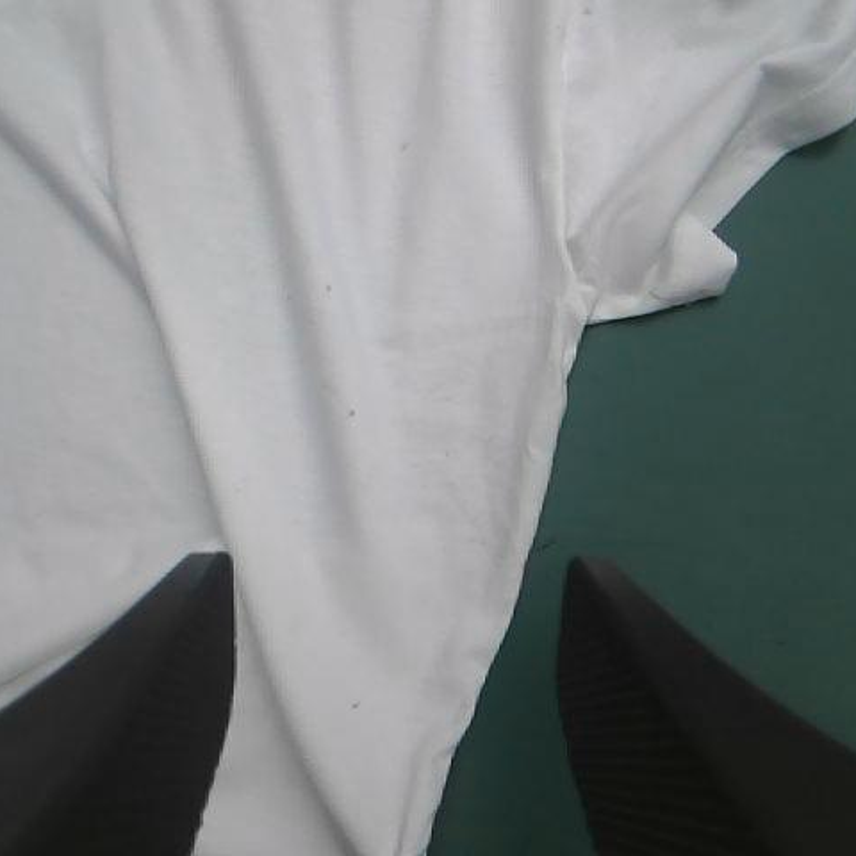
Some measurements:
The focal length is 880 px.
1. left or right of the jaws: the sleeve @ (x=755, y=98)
right
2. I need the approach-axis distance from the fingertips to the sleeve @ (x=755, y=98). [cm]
28.7 cm
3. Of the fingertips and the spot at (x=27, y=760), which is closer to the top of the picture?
the fingertips
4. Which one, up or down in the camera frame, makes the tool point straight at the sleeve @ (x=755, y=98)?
up
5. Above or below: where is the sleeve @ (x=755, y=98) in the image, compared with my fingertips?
above
